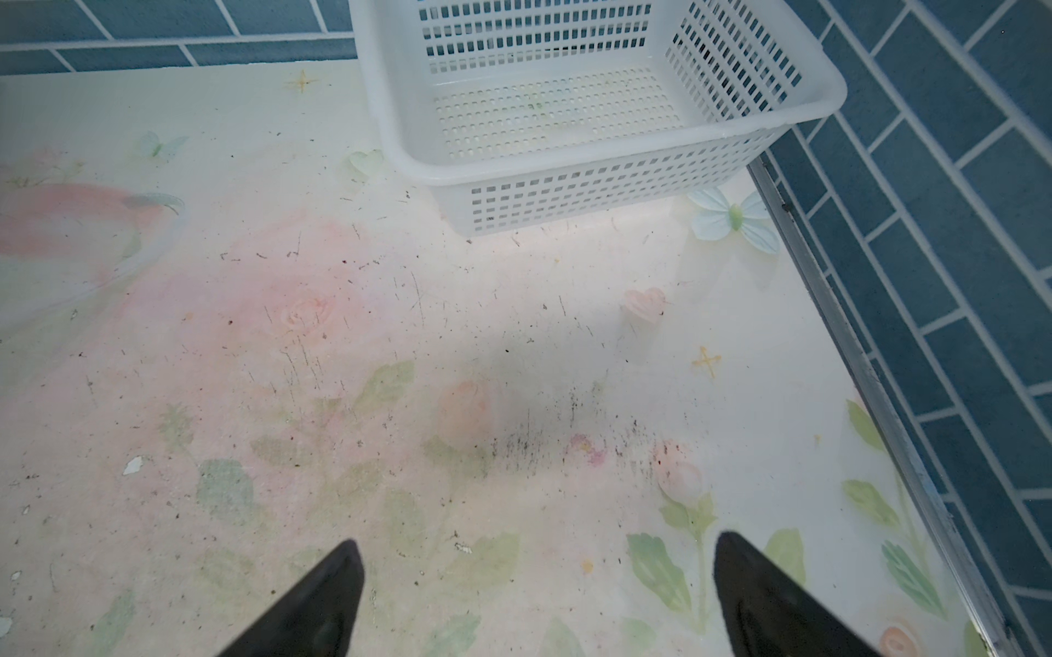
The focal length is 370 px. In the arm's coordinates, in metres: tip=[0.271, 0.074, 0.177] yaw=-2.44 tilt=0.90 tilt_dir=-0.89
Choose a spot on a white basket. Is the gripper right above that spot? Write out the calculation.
White basket: at (549, 110)
Where the gripper would land: (526, 537)
Error right in the image ≈ 0.025 m
Error up in the image ≈ 0.392 m
Image right, in the arm's axes = (cos(yaw), sin(yaw)) = (cos(-2.44), sin(-2.44)) = (-0.764, -0.645)
Image up, in the arm's axes = (-sin(yaw), cos(yaw)) = (0.645, -0.764)
Move = error right × image right + error up × image up = 0.025 × (-0.764, -0.645) + 0.392 × (0.645, -0.764) = (0.234, -0.316) m
Goal = tip + move = (0.271, 0.074) + (0.234, -0.316) = (0.505, -0.242) m
Distance to move = √(0.234² + (-0.316)²) = 0.393 m
Lined up (within 0.02 m)? 0.393 ≥ 0.02, so no
